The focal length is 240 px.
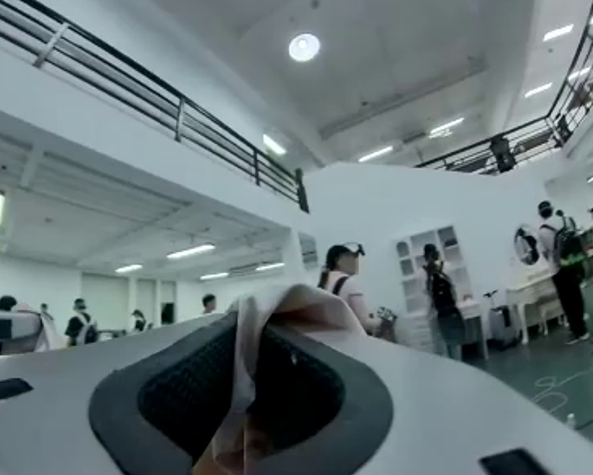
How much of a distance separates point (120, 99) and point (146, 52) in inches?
50.13

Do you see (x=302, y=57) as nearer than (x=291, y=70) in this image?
Yes

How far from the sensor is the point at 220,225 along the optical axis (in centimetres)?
387.2

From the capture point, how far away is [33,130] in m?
0.927

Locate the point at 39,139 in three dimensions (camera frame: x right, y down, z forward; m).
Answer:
(-1.734, -0.609, 1.019)

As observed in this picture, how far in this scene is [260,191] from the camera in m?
3.248

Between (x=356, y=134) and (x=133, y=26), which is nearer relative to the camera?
(x=133, y=26)

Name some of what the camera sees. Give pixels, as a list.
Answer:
- tablecloth (236, 404)

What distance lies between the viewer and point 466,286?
327.8 centimetres

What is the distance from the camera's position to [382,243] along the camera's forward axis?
3915mm

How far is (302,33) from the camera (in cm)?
380.0

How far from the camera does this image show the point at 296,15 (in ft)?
11.195

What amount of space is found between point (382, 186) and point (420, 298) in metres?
1.859

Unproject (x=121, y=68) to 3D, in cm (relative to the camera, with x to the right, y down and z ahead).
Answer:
(-178.7, -174.1, 175.6)

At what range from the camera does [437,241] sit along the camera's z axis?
11.604 ft

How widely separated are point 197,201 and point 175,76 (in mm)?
1927

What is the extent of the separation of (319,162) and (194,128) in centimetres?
455.1
